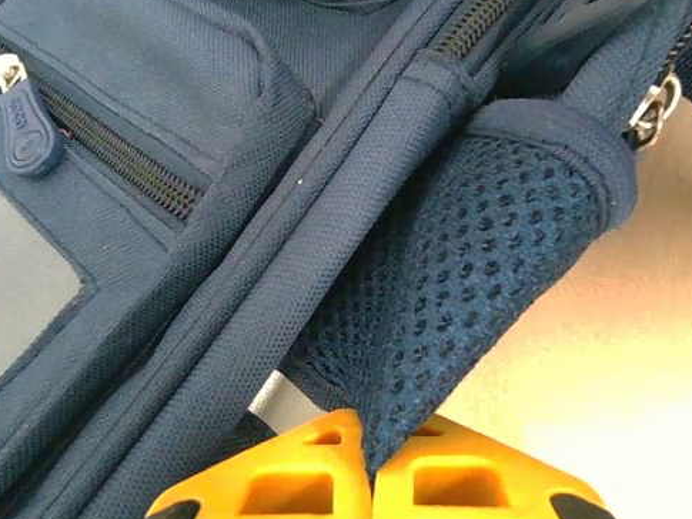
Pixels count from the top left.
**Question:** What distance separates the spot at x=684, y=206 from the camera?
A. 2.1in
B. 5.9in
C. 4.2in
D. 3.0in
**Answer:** B

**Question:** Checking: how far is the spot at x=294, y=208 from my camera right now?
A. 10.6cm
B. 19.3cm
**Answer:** A

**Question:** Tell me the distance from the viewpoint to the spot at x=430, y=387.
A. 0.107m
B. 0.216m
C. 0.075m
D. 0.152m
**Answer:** C

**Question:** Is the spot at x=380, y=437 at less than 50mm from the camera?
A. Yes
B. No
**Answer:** B

